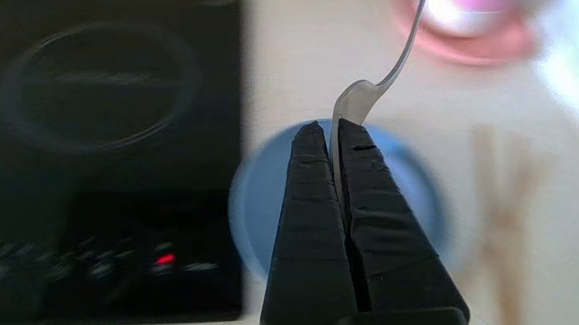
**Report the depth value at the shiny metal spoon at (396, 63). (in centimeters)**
46.8 cm.

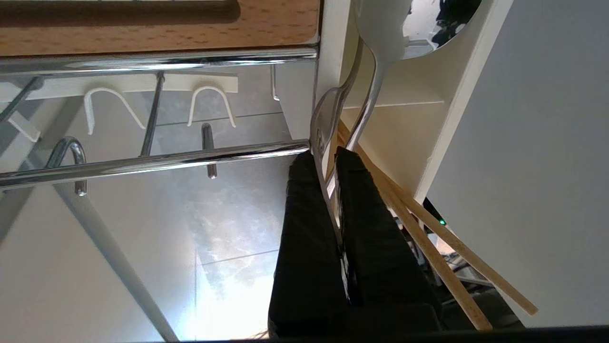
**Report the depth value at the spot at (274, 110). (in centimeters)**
81.4 cm.

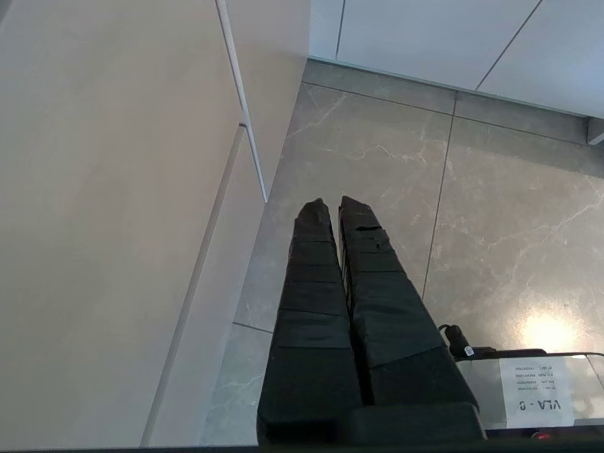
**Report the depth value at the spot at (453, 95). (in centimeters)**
98.8 cm.

